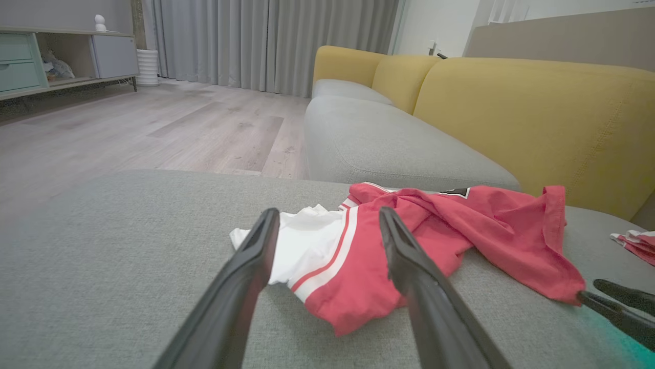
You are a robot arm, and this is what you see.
[request] Next: the point at (300, 295) or the point at (245, 311), which is closer to the camera? Answer in JSON.
[reply] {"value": "point at (245, 311)"}
[request] In terms of distance to the camera, which is greater: the point at (180, 298) or the point at (449, 75)? Answer in JSON.
[reply] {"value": "point at (449, 75)"}
[request] depth from camera for the point at (156, 152)
I need it in inches. Answer in JSON.
[reply] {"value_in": 49.6}
[request] How much is the distance from the point at (156, 152) to the point at (186, 303) in inches? Answer in JSON.
[reply] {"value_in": 53.3}
